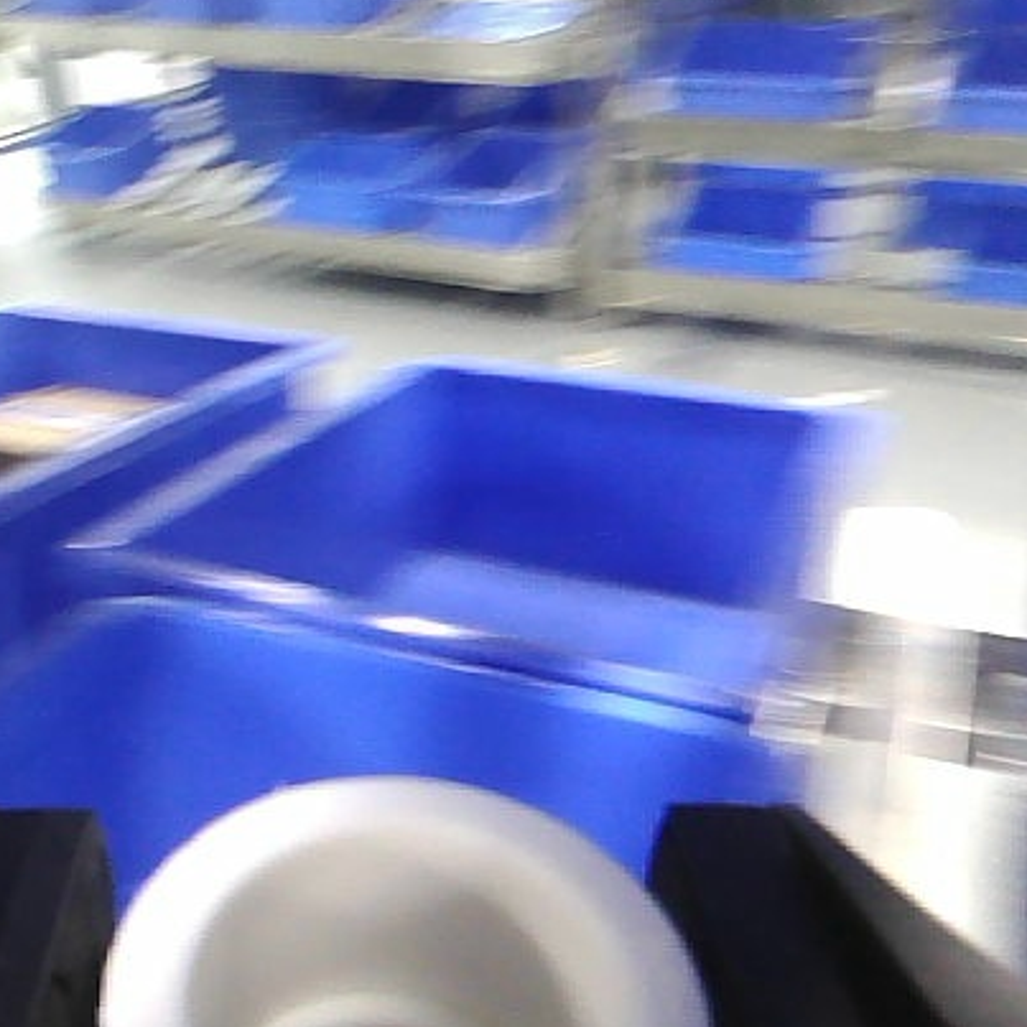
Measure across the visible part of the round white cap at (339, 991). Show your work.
Actual size ≈ 4.6 cm
Edges: (103, 991), (702, 991)
Apparent size = 702 - 103 = 599 px
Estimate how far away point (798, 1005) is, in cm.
9.0
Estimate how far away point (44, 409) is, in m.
1.045
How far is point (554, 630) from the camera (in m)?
0.878
